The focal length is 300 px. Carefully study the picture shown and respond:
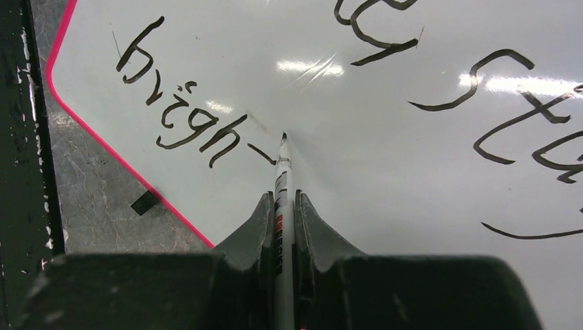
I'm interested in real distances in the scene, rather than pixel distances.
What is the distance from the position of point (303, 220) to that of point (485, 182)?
0.135 meters

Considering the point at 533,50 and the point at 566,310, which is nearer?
the point at 533,50

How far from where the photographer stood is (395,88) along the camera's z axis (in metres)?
0.170

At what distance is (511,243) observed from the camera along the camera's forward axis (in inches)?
7.34

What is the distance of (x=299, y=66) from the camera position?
0.590ft

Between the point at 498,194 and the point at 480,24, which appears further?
the point at 498,194

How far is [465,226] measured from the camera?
0.190 m

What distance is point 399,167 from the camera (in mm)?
187

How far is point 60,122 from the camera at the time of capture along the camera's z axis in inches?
10.57

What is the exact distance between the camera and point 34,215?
261 millimetres

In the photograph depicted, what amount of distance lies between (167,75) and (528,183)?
9.39 inches

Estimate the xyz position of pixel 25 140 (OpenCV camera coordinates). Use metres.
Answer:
(-0.236, -0.023, 0.262)

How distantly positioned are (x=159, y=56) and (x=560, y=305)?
31.4 cm

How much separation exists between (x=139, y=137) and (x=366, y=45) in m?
0.184

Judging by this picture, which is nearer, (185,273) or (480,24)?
(185,273)

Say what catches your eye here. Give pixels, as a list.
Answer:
- white marker [281,171]

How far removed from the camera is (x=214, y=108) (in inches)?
8.18

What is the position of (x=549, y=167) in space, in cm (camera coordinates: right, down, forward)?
(14.5, 0.1, 16.4)
